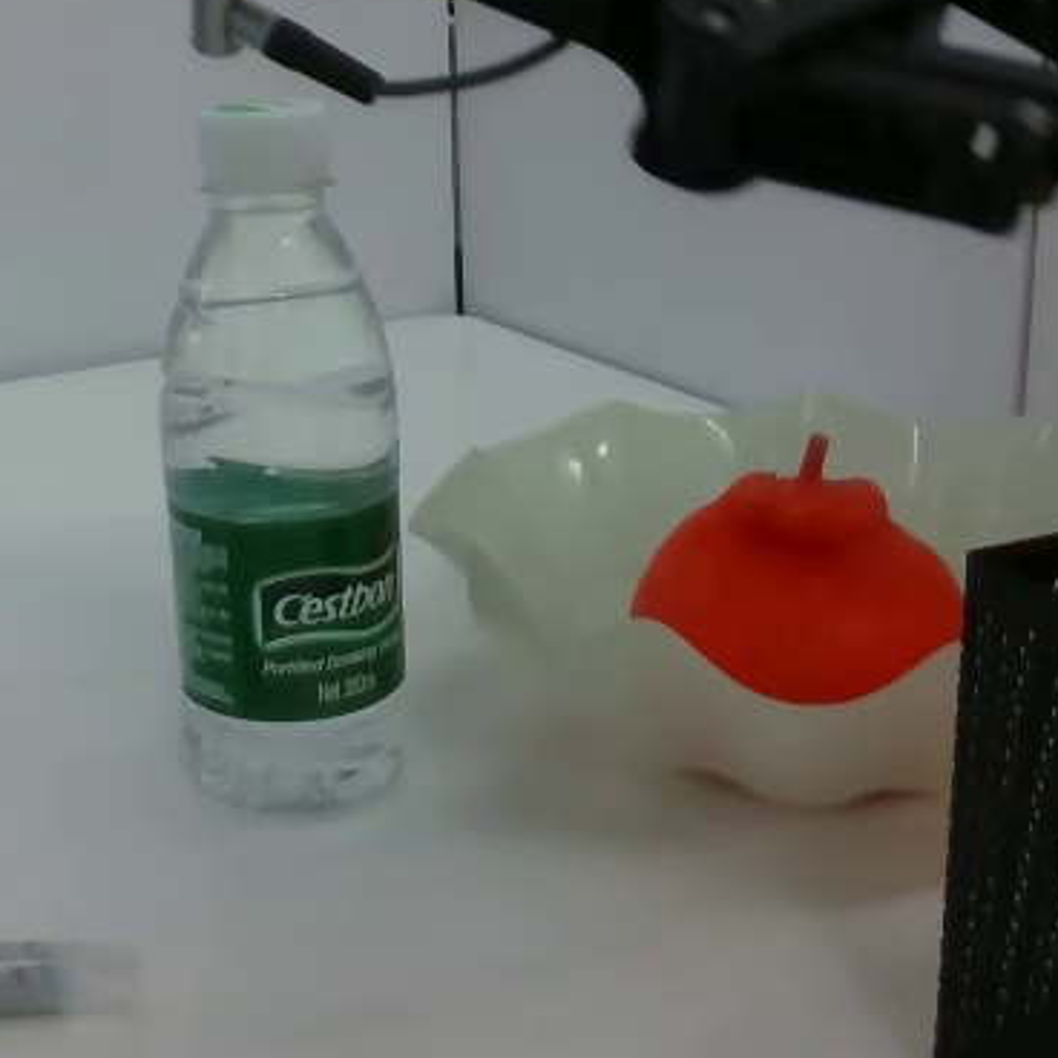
**Question:** Would a person carrying the fruit plate at (582, 544) over to the orange at (803, 587) have to move it toward the right or the left side of the photo?
**Answer:** Right.

**Question:** Which horizontal direction does the bottle at (286, 493) take toward the orange at (803, 587) in this image, right or left?
**Answer:** Right.

**Question:** Is the bottle at (286, 493) narrow enough to be grasped by fingers that can open only to 0.1 m? True or false?
**Answer:** True.

